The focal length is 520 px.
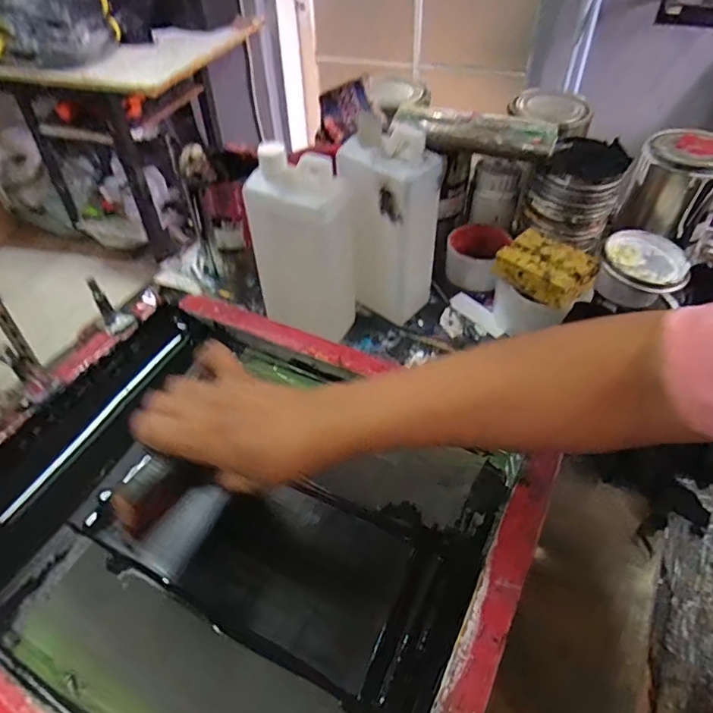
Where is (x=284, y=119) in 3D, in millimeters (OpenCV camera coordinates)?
(-311, -1018, 2245)

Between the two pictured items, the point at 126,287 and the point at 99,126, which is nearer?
the point at 99,126

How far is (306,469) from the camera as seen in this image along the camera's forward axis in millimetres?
362

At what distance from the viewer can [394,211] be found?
0.520 m

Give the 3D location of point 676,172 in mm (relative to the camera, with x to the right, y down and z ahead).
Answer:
(385, -222, 630)

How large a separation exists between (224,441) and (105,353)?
306 millimetres

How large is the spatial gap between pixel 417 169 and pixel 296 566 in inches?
14.71

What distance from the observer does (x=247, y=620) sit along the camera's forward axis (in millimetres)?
403

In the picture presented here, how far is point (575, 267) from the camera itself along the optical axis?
1.872ft

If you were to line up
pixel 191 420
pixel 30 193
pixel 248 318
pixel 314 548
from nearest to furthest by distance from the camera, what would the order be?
1. pixel 191 420
2. pixel 314 548
3. pixel 248 318
4. pixel 30 193

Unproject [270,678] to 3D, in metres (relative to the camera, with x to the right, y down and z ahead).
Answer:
(-0.062, 0.232, 0.376)

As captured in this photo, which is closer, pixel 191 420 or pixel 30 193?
pixel 191 420

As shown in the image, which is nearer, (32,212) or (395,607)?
(395,607)

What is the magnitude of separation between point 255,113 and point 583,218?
77.45 inches

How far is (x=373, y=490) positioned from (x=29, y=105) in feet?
5.863

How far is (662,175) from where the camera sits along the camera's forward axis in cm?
64.1

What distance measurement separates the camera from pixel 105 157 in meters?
1.913

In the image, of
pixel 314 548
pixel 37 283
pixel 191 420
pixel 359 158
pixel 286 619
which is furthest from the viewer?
pixel 37 283

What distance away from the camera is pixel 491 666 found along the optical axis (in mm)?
344

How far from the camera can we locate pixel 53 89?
1.501m

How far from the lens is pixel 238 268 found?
710mm

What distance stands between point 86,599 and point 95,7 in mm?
1787

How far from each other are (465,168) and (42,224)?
223.6 centimetres
